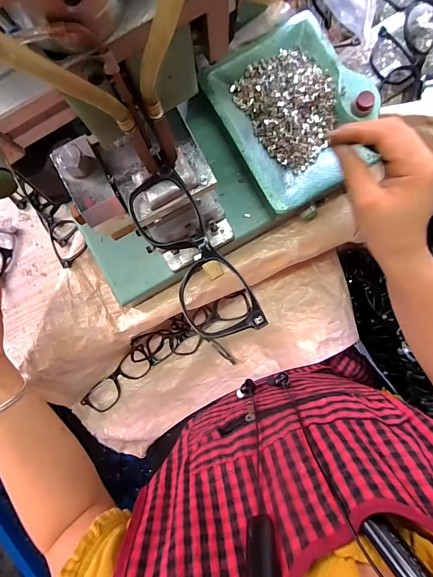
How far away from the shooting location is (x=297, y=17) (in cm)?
36.4

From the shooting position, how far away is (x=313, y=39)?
0.364m

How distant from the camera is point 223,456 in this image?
289 mm

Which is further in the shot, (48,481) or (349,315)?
(349,315)

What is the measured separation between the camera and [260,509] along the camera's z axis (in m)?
0.241

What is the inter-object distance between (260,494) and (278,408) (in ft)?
0.270

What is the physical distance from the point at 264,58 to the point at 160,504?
0.465 metres

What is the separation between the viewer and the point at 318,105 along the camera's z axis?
36.2 centimetres

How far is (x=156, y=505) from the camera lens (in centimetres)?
27.2

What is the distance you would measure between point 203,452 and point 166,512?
0.056 meters

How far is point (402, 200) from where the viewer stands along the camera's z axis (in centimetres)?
25.5

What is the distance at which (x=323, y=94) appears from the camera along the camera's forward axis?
1.179 feet

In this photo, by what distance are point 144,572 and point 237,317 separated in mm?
370

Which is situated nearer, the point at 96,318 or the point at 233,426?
the point at 233,426

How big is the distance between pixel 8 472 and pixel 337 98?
53.3 centimetres

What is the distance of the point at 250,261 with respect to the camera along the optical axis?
415mm

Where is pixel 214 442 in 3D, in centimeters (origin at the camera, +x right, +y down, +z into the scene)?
(-0.2, 14.8, 31.0)

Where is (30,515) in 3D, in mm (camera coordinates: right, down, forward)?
(-192, 235, 333)

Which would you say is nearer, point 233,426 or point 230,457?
point 230,457

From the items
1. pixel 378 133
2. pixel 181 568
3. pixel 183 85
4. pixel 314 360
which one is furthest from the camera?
pixel 314 360

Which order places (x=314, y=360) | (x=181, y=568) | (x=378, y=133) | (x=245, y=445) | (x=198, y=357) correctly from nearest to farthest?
(x=181, y=568) → (x=378, y=133) → (x=245, y=445) → (x=314, y=360) → (x=198, y=357)

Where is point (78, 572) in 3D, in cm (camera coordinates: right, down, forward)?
(-10.3, 21.3, 24.1)

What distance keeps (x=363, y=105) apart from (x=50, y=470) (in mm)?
519
